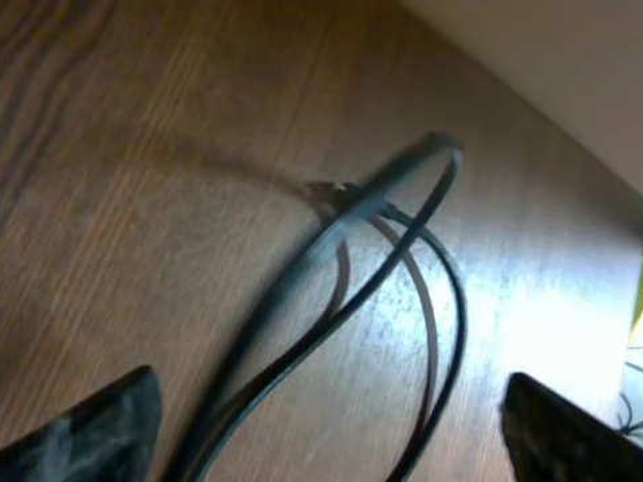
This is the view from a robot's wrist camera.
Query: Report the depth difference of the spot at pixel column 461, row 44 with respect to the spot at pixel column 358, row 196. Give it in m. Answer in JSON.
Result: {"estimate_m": 0.036}
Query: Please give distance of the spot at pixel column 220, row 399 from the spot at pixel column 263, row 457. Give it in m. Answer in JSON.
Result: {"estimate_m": 0.033}
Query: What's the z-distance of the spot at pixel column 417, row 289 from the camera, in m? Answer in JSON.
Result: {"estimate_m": 0.228}
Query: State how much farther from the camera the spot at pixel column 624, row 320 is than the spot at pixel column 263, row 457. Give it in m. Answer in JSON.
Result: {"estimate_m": 0.125}
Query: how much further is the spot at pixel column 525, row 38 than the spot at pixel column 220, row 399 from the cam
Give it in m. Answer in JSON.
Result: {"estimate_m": 0.053}
